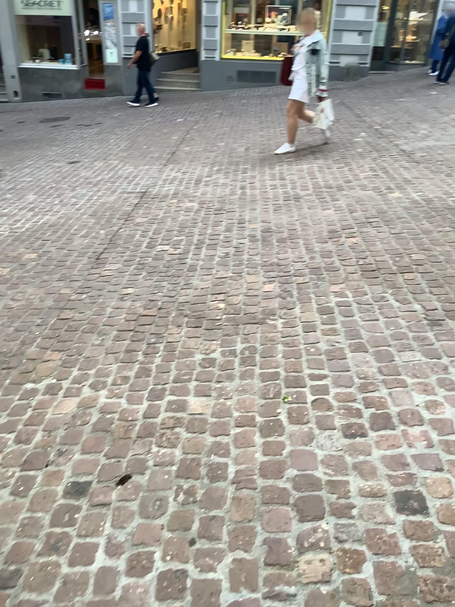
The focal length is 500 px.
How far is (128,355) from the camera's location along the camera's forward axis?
264 cm

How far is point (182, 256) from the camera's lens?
379 centimetres

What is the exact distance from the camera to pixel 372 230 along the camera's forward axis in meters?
3.90

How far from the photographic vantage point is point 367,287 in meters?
3.06

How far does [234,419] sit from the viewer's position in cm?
212

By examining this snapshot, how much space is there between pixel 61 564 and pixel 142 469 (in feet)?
1.38

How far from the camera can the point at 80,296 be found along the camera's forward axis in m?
3.33

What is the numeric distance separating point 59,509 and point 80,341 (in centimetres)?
117

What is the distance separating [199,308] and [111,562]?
1.64 m

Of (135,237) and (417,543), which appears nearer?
(417,543)

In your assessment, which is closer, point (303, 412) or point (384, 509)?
point (384, 509)

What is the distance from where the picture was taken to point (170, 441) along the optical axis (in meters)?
2.04

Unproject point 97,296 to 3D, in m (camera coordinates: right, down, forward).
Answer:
(-0.85, 0.00, 3.31)

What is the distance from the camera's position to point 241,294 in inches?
124

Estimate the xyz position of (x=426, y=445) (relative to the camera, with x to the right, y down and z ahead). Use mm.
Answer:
(741, 551, 1866)

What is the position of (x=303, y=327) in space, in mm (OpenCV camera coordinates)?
(413, 163, 2713)

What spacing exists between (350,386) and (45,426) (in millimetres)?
1349

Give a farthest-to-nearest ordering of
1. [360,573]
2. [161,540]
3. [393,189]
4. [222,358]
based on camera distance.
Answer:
[393,189]
[222,358]
[161,540]
[360,573]

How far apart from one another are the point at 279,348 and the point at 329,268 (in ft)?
3.29

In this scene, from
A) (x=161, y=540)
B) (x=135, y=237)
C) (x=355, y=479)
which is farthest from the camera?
(x=135, y=237)

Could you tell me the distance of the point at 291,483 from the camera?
5.83ft

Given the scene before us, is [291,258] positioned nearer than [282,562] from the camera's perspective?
No

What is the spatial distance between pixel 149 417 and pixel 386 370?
1.09m
